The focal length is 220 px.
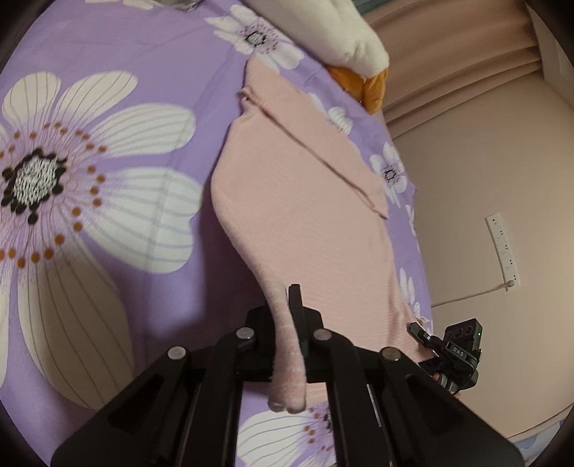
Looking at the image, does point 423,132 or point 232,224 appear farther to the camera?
point 423,132

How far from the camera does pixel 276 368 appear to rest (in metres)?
0.064

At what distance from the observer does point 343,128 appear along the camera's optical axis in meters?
0.541

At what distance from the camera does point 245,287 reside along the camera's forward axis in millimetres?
153

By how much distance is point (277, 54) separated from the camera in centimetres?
38.6

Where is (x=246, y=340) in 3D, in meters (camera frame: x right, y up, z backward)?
(-0.015, -0.040, -0.074)

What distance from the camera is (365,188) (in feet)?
1.307

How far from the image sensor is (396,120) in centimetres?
132.6

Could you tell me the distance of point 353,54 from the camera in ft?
1.333

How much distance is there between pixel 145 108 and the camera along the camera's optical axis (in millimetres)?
134

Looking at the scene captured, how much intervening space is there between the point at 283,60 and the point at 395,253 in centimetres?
52.4

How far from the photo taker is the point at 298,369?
0.205 ft

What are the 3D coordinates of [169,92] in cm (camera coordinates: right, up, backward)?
(-11.2, 13.4, -15.8)

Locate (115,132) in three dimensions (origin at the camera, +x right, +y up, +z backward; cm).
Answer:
(-12.3, 7.3, -11.0)

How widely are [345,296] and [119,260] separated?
0.214 meters

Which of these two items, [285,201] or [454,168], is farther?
[454,168]

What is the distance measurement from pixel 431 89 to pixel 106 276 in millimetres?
1789

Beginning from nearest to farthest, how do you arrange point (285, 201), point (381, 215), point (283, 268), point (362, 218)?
point (283, 268) → point (285, 201) → point (362, 218) → point (381, 215)

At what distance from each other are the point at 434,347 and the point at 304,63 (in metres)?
0.633

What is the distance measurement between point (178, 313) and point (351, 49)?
2.031ft

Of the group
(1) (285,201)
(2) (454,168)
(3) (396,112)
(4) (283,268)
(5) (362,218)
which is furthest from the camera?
(3) (396,112)

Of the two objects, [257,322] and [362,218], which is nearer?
[257,322]

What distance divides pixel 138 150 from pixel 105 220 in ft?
0.191
